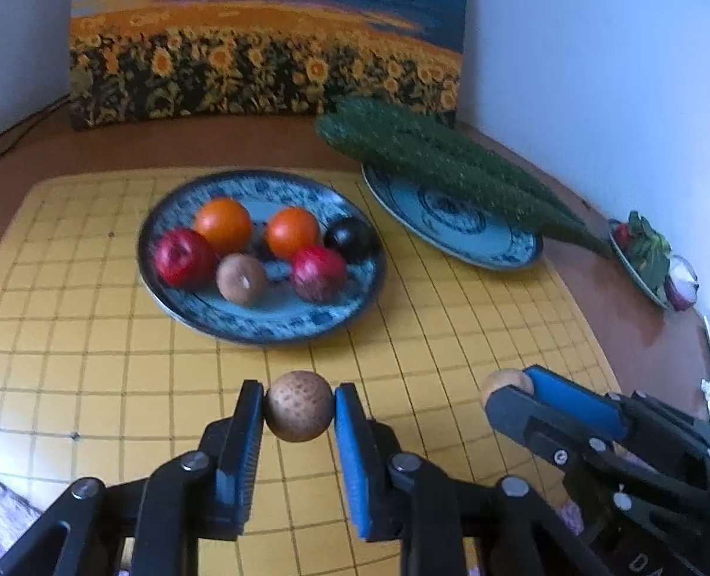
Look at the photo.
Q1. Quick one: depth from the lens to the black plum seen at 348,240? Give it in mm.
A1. It's roughly 211 mm from the lens.

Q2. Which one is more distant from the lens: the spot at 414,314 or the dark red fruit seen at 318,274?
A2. The spot at 414,314.

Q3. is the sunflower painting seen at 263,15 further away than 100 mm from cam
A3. Yes.

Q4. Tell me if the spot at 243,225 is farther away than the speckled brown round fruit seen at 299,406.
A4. Yes.

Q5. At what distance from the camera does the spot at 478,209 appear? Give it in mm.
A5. Its depth is about 325 mm.

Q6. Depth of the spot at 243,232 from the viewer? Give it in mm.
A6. Looks like 192 mm.

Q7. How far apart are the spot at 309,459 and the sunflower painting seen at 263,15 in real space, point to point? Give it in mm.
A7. approx 407 mm

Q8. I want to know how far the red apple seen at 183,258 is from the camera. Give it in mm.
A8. The depth is 159 mm.

